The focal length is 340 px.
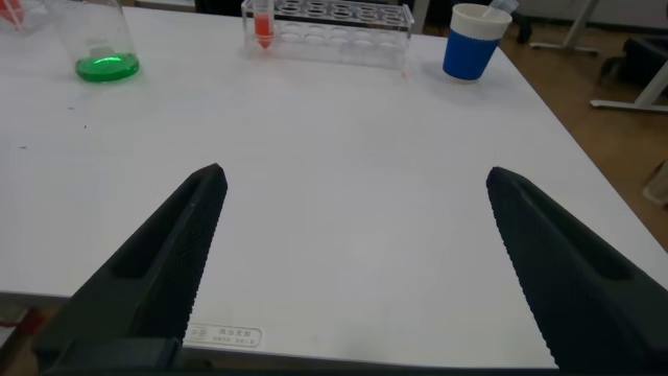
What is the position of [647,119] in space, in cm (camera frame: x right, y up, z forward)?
(185.3, 42.2, 196.4)

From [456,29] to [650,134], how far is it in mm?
2103

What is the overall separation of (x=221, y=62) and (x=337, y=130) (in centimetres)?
22.5

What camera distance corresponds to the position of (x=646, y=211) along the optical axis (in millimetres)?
1382

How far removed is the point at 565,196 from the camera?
338mm

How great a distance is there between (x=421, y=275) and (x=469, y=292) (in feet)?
0.121

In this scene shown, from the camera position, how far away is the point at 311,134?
37.9 centimetres

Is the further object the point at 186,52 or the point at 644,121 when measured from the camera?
the point at 644,121

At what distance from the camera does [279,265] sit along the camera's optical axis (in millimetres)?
256

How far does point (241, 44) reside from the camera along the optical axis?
0.535 meters

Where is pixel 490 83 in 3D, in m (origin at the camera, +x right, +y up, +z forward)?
(0.239, 0.163, 0.507)

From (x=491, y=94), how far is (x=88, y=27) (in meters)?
0.518

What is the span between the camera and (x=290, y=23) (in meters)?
0.605

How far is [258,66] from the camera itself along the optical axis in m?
0.486

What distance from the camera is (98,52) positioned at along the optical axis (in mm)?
402

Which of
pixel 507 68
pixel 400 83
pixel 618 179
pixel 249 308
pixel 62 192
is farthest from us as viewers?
pixel 618 179

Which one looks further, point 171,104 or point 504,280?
point 171,104

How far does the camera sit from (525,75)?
2270mm

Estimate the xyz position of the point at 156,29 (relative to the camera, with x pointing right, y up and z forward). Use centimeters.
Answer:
(-28.7, 26.4, 54.9)

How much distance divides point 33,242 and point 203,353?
6.35 inches

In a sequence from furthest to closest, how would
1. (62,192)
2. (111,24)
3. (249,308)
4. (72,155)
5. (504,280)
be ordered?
(111,24) > (72,155) > (62,192) > (504,280) > (249,308)

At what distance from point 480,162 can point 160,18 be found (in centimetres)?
57.8

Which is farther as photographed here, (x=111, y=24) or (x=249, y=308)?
(x=111, y=24)
